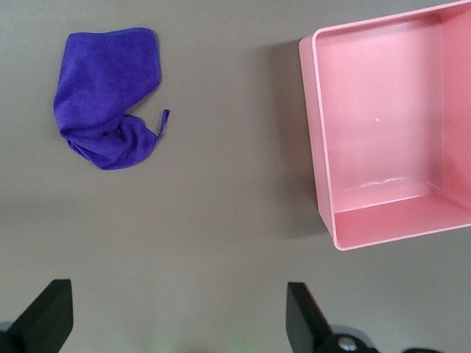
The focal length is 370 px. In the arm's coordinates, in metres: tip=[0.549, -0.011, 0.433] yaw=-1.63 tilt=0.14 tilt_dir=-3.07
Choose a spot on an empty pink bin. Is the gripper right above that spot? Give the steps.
Empty pink bin: pixel (317, 155)
Going straight down, the gripper lands at: (192, 125)
Error right in the picture ≈ 0.193 m
Error up in the picture ≈ -0.043 m
Picture right, in the arm's axes = (cos(yaw), sin(yaw)) = (cos(-1.63), sin(-1.63)) = (-0.059, -0.998)
Picture up, in the arm's axes = (-sin(yaw), cos(yaw)) = (0.998, -0.059)
Move = error right * picture right + error up * picture up = 0.193 * (-0.059, -0.998) + (-0.043) * (0.998, -0.059) = (-0.054, -0.190) m
New position = tip + move = (0.549, -0.011) + (-0.054, -0.190) = (0.495, -0.201) m
Length of the move = sqrt((-0.054)^2 + (-0.190)^2) = 0.198 m
Lined up (within 0.02 m)? 0.198 >= 0.02, so no
